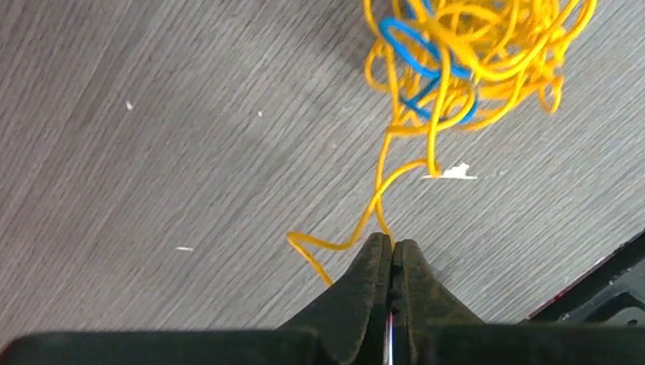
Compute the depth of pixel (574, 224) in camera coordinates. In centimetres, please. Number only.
23.2
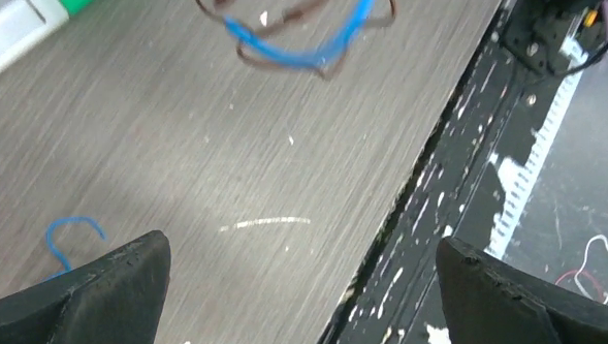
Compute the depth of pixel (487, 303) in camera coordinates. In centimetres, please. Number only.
10.4
